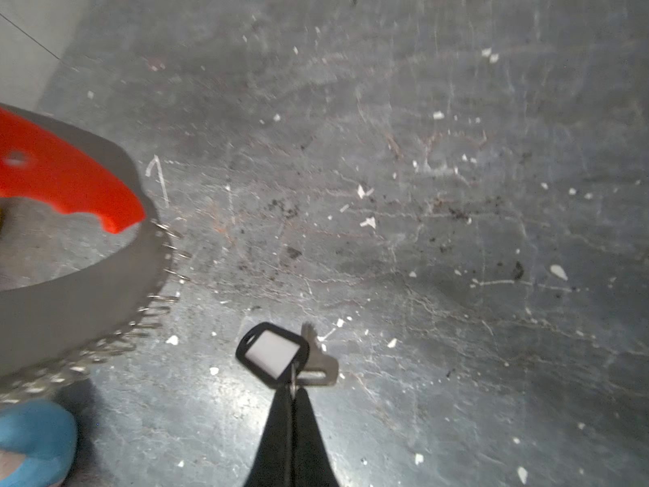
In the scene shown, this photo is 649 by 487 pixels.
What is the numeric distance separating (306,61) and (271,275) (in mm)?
195

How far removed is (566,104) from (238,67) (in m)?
0.282

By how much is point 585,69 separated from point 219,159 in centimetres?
28.3

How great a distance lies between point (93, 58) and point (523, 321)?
61.1cm

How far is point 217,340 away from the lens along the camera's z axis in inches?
8.76

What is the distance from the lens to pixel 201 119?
287 mm

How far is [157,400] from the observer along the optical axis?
0.225 meters

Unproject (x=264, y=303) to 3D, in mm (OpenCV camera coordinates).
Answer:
(-51, 46, 219)

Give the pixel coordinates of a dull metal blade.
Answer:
(319, 364)

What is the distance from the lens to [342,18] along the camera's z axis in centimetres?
26.2

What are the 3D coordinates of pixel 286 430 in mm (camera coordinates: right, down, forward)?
(-10, 45, 70)

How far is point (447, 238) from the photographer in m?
0.194

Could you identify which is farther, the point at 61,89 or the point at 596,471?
the point at 61,89

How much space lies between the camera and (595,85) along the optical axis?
7.57 inches

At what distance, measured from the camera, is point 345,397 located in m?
0.188

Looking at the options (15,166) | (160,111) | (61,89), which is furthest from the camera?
(61,89)

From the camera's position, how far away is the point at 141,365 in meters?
0.238

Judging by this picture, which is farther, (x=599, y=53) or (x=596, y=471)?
(x=599, y=53)

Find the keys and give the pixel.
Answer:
[272,353]
